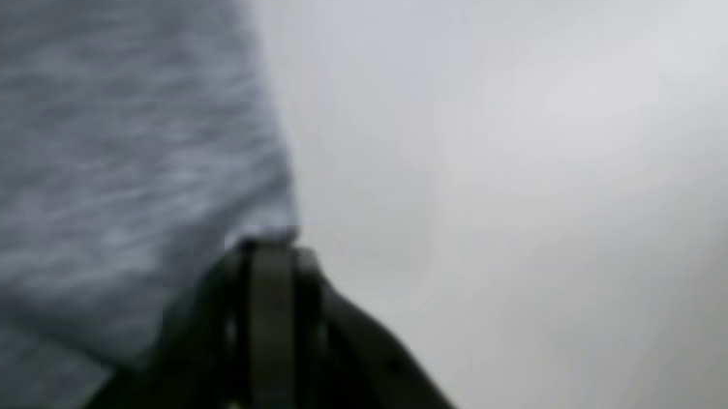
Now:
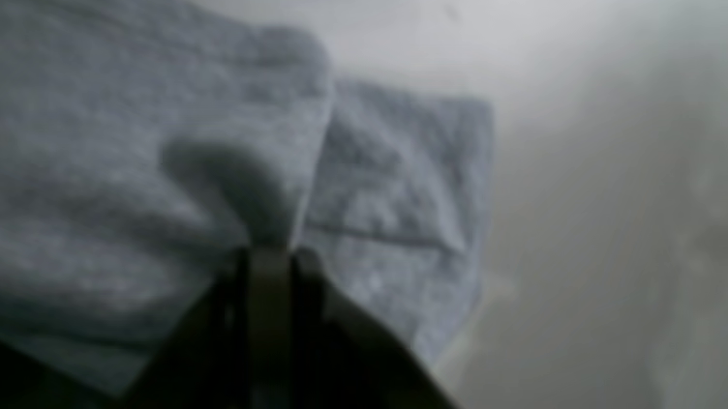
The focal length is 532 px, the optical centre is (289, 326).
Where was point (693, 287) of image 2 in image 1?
out of view
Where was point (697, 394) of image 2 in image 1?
out of view
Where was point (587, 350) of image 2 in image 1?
out of view
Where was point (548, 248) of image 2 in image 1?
out of view
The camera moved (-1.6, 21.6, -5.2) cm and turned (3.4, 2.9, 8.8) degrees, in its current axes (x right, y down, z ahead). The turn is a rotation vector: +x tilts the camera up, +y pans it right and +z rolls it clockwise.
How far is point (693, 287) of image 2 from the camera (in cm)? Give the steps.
Same point in image 1: out of view, so can't triangulate
Depth ≈ 28.0 cm
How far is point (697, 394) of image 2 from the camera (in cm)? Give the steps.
Same point in image 1: out of view, so can't triangulate
Depth ≈ 29.2 cm
